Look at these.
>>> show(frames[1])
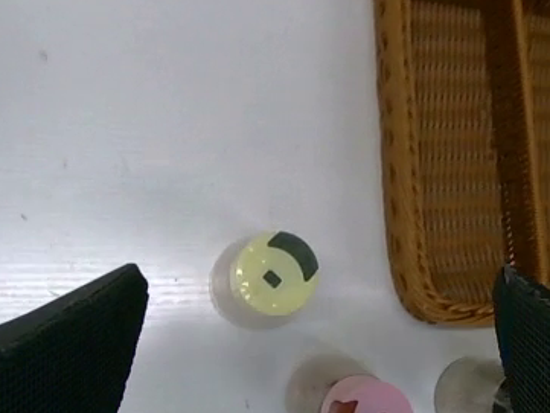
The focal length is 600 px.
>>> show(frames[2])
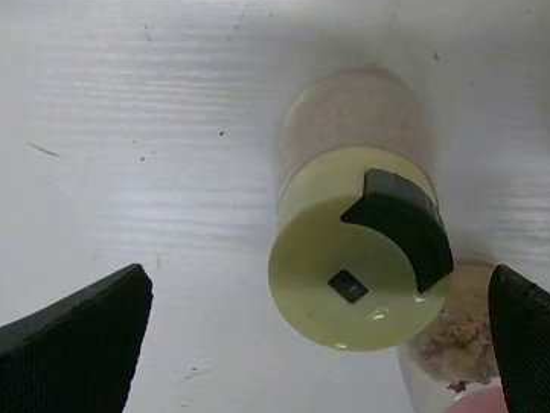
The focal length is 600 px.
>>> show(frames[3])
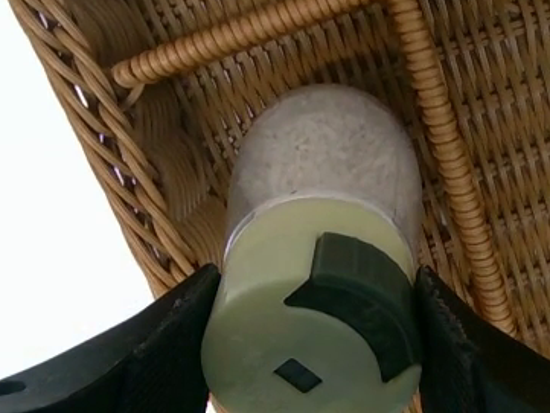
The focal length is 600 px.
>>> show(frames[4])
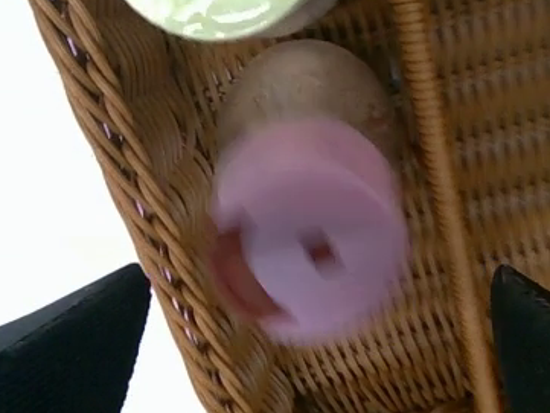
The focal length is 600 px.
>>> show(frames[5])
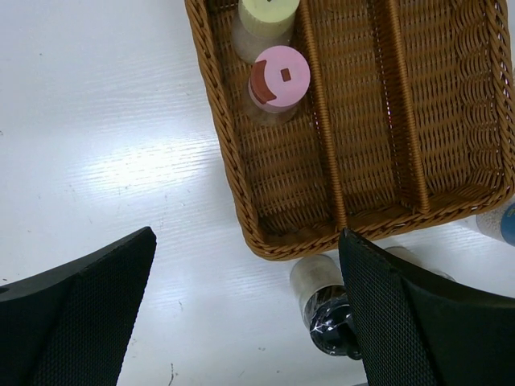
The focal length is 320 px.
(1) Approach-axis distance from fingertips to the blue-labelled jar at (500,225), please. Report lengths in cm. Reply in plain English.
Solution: Counting only the direction the gripper points, the blue-labelled jar at (500,225) is ahead of the jaw tips by 12.2 centimeters.
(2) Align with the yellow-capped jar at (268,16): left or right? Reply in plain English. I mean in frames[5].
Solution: Measured against the claw, the yellow-capped jar at (268,16) lies right.
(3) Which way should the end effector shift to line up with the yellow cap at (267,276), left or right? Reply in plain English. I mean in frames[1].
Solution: Relative to the gripper, the yellow cap at (267,276) is on the left.
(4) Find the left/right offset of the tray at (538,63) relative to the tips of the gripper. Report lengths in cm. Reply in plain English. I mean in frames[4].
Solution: Compared with the fingertips, the tray at (538,63) sits off to the side by 8.1 centimeters to the right.
